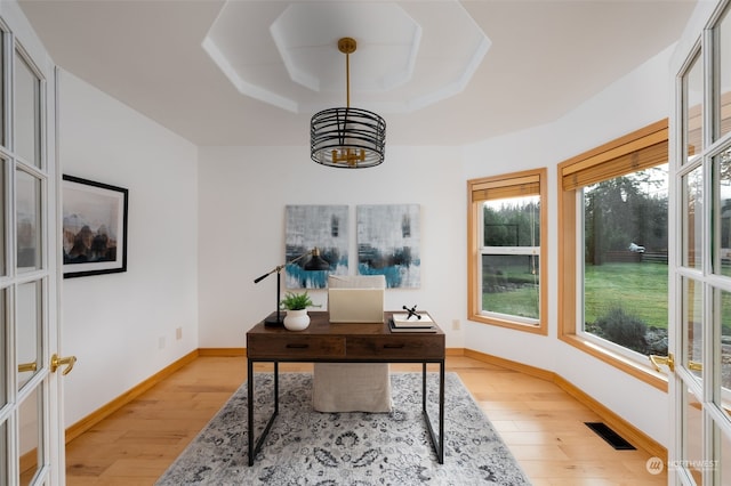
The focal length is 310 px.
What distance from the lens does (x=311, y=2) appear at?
1614mm

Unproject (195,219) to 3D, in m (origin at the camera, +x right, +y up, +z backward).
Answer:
(-1.92, 0.26, -3.56)

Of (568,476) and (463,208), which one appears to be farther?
(463,208)

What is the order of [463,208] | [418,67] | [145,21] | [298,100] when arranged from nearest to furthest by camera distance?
[145,21] < [418,67] < [298,100] < [463,208]

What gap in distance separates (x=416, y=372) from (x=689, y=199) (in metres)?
2.62

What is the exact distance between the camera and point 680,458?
3.61 feet

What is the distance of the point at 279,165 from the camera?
11.7 feet

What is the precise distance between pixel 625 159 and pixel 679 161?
1315mm

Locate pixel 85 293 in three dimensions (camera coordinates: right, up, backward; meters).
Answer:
(-2.00, -0.36, -2.25)

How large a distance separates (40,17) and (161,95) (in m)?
0.82

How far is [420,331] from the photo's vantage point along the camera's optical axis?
1805 millimetres

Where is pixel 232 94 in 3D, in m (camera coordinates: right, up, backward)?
(-1.01, 1.13, -2.38)

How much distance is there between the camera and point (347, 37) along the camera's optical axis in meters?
1.88

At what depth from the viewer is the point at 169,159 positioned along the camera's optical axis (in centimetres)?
312

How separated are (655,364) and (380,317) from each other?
1288 mm

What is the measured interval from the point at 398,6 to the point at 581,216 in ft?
7.41

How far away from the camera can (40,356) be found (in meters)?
0.99

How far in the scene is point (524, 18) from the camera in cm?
156

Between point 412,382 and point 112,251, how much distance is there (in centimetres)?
274

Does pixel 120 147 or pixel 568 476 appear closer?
pixel 568 476

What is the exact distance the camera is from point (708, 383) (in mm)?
910

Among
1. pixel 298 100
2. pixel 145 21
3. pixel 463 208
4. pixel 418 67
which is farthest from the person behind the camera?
pixel 463 208

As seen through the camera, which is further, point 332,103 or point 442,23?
point 332,103
